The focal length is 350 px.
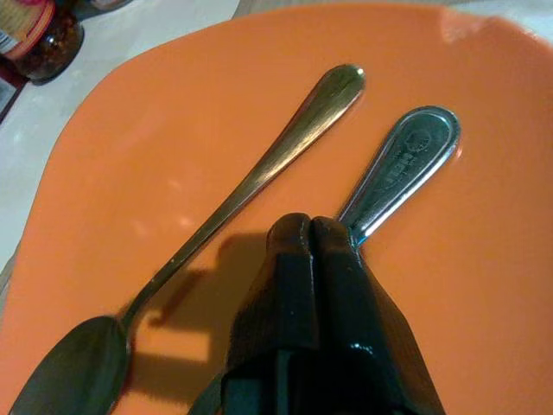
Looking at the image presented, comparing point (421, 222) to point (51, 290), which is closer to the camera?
point (421, 222)

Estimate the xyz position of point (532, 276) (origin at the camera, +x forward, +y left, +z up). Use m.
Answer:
(0.091, -0.067, -0.018)

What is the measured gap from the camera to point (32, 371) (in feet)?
0.47

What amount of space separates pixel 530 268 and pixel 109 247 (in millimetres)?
156

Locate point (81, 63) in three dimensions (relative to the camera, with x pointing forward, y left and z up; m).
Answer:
(0.268, 0.152, 0.112)

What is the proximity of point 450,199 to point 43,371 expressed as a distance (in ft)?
0.53

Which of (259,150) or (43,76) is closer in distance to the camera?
(259,150)

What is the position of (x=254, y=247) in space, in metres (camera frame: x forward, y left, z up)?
(0.124, 0.009, -0.014)

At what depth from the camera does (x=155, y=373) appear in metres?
0.12

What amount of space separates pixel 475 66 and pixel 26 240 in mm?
211

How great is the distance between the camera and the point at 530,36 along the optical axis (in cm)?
9.7

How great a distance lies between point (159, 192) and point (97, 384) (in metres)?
0.08

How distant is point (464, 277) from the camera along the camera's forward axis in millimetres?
100

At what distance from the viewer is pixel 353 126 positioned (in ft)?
0.40

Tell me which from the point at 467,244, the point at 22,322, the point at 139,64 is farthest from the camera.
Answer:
the point at 139,64

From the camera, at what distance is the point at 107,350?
12.6 cm

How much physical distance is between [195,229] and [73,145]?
0.329 ft

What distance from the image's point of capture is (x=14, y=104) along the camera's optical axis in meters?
0.29

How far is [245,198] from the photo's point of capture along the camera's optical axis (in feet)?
0.43

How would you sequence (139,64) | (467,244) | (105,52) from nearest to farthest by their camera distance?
(467,244) → (139,64) → (105,52)

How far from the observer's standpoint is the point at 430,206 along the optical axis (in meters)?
0.11

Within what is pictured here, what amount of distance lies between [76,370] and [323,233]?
4.12 inches
